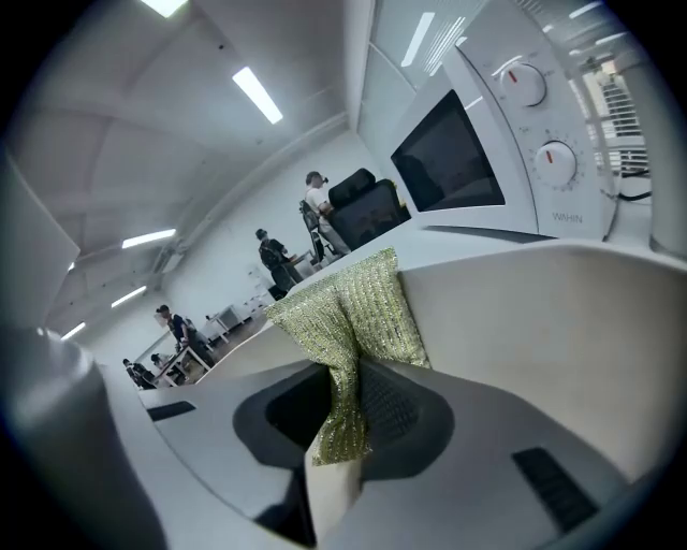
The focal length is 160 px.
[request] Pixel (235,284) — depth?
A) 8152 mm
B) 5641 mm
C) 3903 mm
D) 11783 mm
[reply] C) 3903 mm
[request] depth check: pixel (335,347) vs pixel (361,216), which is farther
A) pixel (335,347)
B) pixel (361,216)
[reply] B) pixel (361,216)
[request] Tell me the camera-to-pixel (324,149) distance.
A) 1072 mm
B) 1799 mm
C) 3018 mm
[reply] C) 3018 mm
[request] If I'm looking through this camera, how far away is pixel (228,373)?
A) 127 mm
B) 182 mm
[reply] A) 127 mm
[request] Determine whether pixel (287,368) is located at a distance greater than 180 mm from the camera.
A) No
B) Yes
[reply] A) No
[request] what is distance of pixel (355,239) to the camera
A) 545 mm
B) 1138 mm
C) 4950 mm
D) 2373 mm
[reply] B) 1138 mm
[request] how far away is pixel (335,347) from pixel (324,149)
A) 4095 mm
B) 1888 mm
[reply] A) 4095 mm
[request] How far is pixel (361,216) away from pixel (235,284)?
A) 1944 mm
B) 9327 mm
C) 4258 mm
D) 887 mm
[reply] C) 4258 mm
